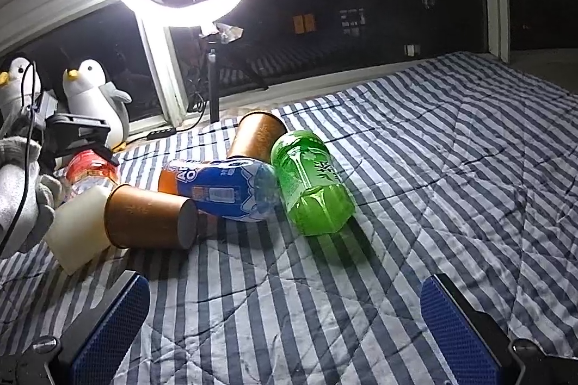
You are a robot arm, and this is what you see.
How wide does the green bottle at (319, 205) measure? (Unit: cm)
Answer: 5.5 cm
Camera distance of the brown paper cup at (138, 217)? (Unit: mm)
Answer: 314 mm
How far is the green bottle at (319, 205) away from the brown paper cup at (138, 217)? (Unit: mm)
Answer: 179 mm
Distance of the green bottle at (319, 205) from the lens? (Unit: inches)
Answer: 11.9 in
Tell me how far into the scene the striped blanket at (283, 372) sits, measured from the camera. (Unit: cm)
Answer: 20.7 cm
